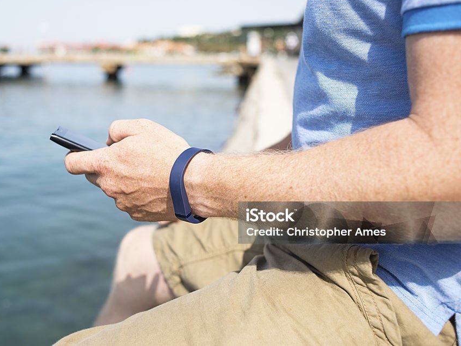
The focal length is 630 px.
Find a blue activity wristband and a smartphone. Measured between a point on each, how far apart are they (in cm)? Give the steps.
Blue activity wristband: at (180, 187), depth ≈ 52.8 cm
Smartphone: at (74, 141), depth ≈ 60.7 cm
Difference across the image ≈ 11.0 cm
Depth difference = 60.7 − 52.8 = 7.9 cm
Total distance = √(difference across the image² + depth difference²) = √(11.0² + 7.9²) = 13.5 cm
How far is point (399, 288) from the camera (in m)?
0.508
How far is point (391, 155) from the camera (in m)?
0.464
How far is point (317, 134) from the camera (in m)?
0.550
